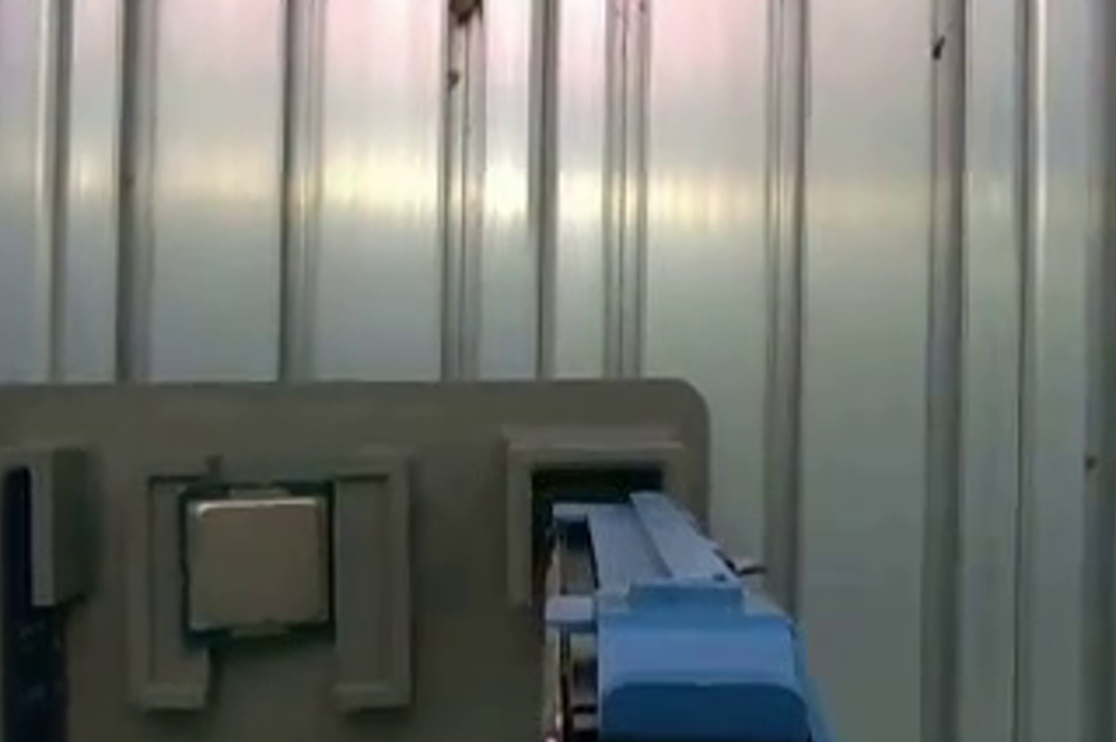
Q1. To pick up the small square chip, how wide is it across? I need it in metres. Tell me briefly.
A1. I'd say 0.032 m.

